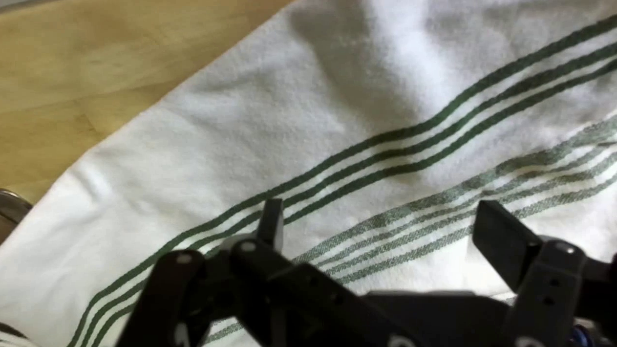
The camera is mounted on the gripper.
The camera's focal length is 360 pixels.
Operator: Would you say point <428, 273> is behind point <571, 94>, depth-wise, from the camera's view? Return JSON.
Robot: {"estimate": true}
Operator: Would you say point <483, 155> is behind point <524, 249>, depth-wise, from the camera's view? Return JSON.
Robot: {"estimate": true}
Operator: Would you say point <259, 82> is behind point <58, 266>, depth-wise, from the camera's view? Return JSON.
Robot: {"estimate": false}
Operator: I want to know how far point <212, 150> is from the camera. In millimeters, please. Return JSON.
Robot: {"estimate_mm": 208}
Operator: Estimate the distance that separates point <212, 150> and point <571, 94>. In millimeters, please. Return JSON.
Robot: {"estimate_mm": 194}
